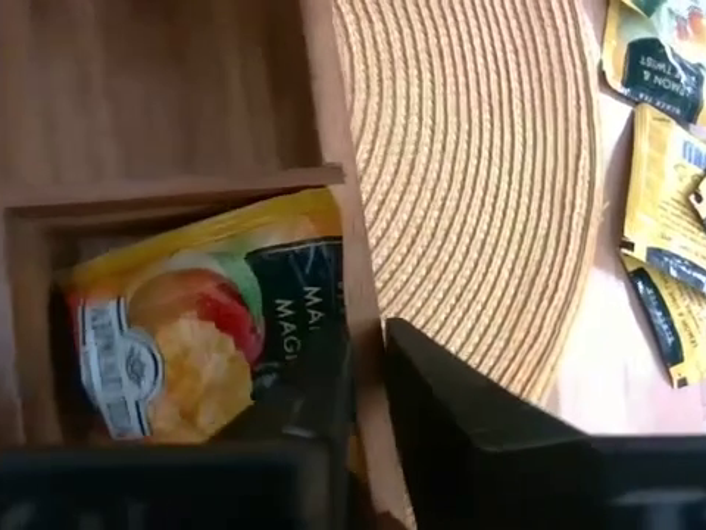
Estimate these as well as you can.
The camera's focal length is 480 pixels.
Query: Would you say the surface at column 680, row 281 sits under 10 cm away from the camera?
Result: No.
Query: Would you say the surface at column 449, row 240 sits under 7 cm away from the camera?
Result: No.
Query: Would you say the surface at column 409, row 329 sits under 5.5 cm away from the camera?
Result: No.
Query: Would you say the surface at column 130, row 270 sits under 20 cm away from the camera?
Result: Yes.
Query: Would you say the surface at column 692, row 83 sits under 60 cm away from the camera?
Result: Yes.
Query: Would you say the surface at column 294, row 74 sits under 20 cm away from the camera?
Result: Yes.
